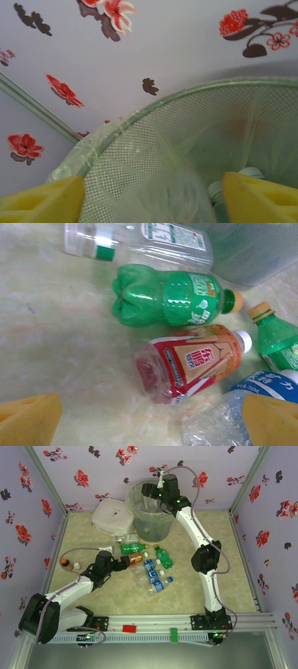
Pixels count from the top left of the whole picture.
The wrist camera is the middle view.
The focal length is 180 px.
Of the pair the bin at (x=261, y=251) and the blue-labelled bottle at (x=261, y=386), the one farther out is the bin.
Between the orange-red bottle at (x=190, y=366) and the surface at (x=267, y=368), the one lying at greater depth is the surface at (x=267, y=368).
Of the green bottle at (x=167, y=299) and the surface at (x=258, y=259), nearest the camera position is the green bottle at (x=167, y=299).
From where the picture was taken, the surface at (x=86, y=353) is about 17.8 cm away.
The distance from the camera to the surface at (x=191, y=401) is 20.2 cm.
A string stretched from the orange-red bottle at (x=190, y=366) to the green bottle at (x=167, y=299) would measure 6.5 cm.
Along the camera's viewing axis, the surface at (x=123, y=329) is 20.3 cm out.
